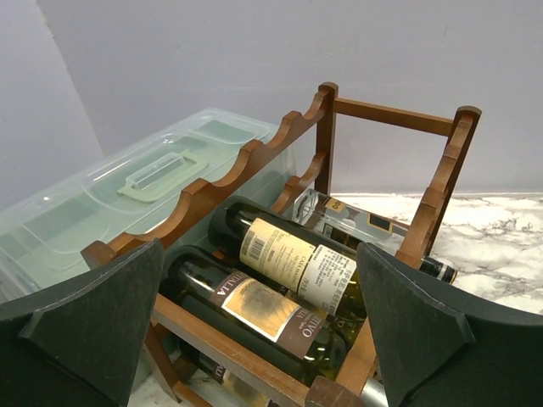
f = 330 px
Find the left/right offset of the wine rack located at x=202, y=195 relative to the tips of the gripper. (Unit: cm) Left: 6.8 cm.
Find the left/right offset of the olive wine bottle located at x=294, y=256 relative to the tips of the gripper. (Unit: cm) Right: 2.9 cm.
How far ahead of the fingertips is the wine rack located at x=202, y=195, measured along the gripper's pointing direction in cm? 15.2 cm.
